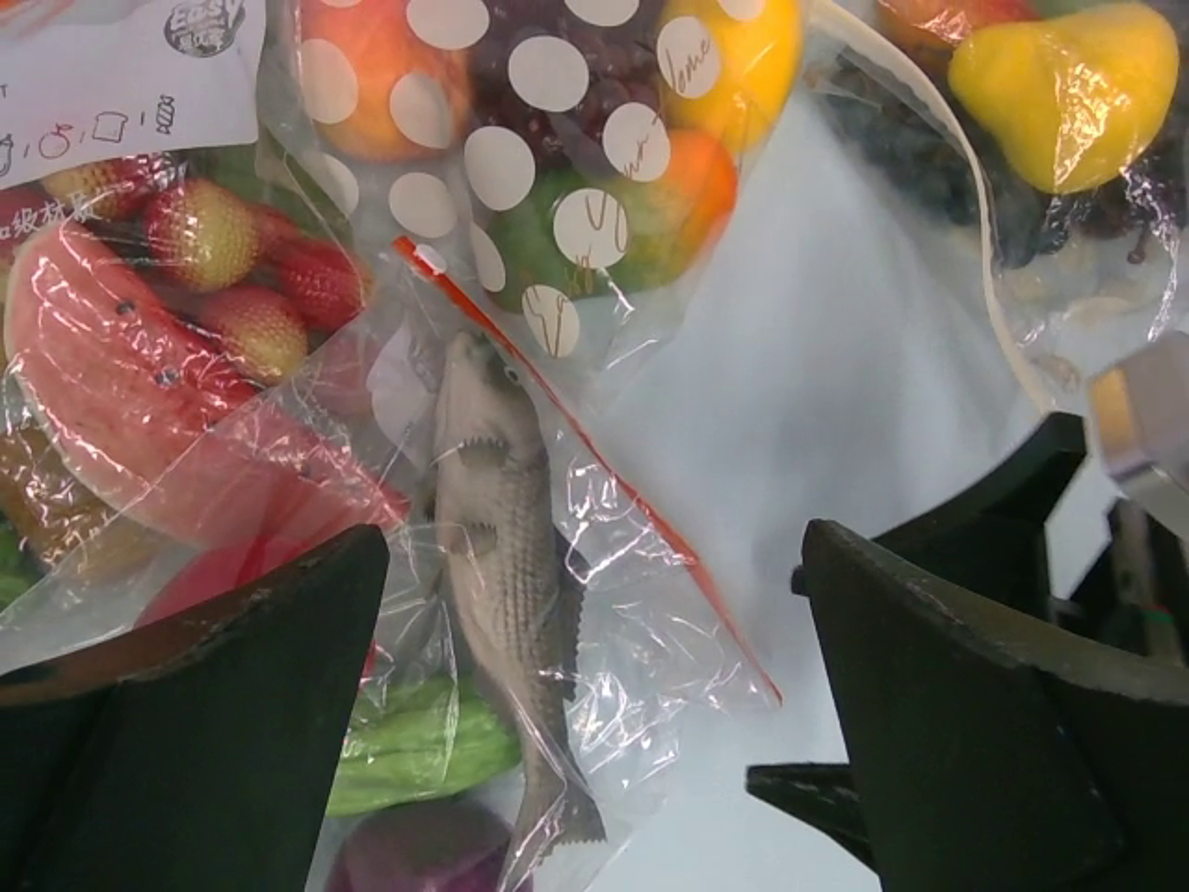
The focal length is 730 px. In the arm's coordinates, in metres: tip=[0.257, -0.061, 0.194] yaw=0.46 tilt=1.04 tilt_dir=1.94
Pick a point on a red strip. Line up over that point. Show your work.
Red strip: at (472, 311)
Spot straight below the gripper: (540, 550)
Offset right in the picture: about -0.029 m
Offset up in the picture: about 0.107 m
Picture right, in the arm's axes = (cos(yaw), sin(yaw)) = (cos(0.46), sin(0.46)) = (0.896, 0.444)
Picture up, in the arm's axes = (-sin(yaw), cos(yaw)) = (-0.444, 0.896)
Move = offset right * picture right + offset up * picture up = -0.029 * (0.896, 0.444) + 0.107 * (-0.444, 0.896) = (-0.073, 0.083) m
Target = tip + move = (0.257, -0.061) + (-0.073, 0.083) = (0.184, 0.022) m
Length of the move = sqrt((-0.073)^2 + 0.083^2) = 0.111 m
Lined up to begin with (within 0.02 m)? 0.111 >= 0.02, so no
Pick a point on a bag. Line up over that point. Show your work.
Bag: at (1054, 203)
Spot straight below the gripper: (540, 550)
Offset right in the picture: about 0.246 m
Offset up in the picture: about 0.164 m
Picture right, in the arm's axes = (cos(yaw), sin(yaw)) = (cos(0.46), sin(0.46)) = (0.896, 0.444)
Picture up, in the arm's axes = (-sin(yaw), cos(yaw)) = (-0.444, 0.896)
Move = offset right * picture right + offset up * picture up = 0.246 * (0.896, 0.444) + 0.164 * (-0.444, 0.896) = (0.148, 0.256) m
Target = tip + move = (0.257, -0.061) + (0.148, 0.256) = (0.405, 0.195) m
Length of the move = sqrt(0.148^2 + 0.256^2) = 0.296 m
Lined up to begin with (within 0.02 m)? 0.296 >= 0.02, so no
